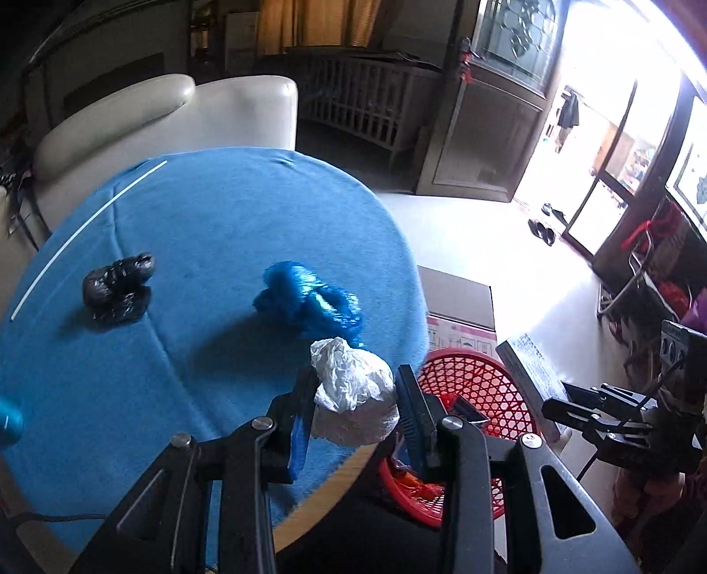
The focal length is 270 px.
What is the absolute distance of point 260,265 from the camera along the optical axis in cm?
33.8

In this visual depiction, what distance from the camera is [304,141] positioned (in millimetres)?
2091

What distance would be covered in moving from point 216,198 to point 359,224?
26.9 centimetres

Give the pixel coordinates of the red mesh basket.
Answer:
(481,397)

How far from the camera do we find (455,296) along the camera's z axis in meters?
0.582

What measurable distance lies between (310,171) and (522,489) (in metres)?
0.575

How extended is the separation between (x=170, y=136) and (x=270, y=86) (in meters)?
0.347

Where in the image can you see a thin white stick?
(90,220)

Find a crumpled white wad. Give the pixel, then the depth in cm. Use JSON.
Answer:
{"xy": [353, 392], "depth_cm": 9.4}

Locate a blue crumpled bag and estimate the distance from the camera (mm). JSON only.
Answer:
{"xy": [309, 300], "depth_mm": 247}

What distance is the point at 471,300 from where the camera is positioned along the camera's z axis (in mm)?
582

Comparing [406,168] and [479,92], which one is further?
[406,168]

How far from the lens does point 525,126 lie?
1.292 m

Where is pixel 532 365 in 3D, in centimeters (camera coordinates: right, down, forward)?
(15.4, 5.3, 19.2)

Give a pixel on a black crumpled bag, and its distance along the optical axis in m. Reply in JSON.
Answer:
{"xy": [119, 287], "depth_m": 0.255}

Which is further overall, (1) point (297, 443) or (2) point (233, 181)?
(2) point (233, 181)

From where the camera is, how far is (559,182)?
2.579 m

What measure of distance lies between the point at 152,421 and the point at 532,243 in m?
2.102

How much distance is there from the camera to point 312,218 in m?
0.409

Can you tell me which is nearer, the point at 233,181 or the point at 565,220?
the point at 233,181

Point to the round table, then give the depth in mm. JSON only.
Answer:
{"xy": [220, 212], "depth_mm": 401}

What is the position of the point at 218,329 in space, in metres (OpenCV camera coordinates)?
(-0.149, 0.029, 0.273)

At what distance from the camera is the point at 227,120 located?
0.611 meters
